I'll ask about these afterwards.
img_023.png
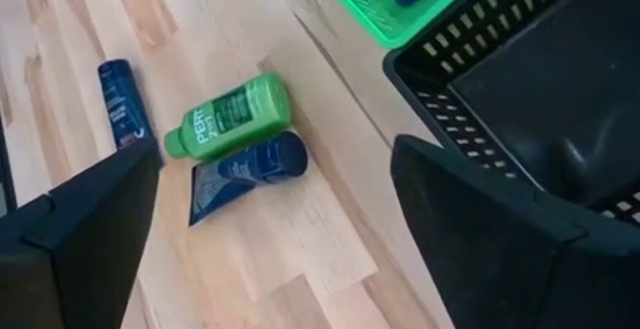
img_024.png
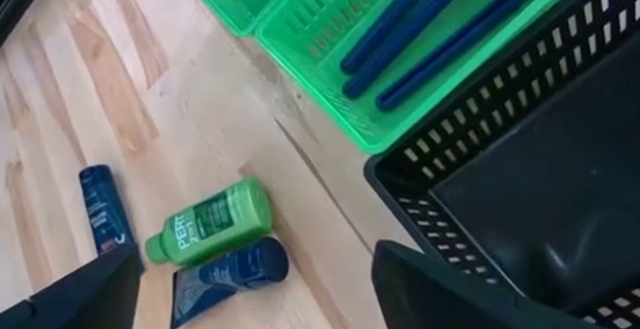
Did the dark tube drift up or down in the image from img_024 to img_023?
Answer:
up
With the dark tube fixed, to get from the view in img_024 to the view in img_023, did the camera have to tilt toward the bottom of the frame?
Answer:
yes
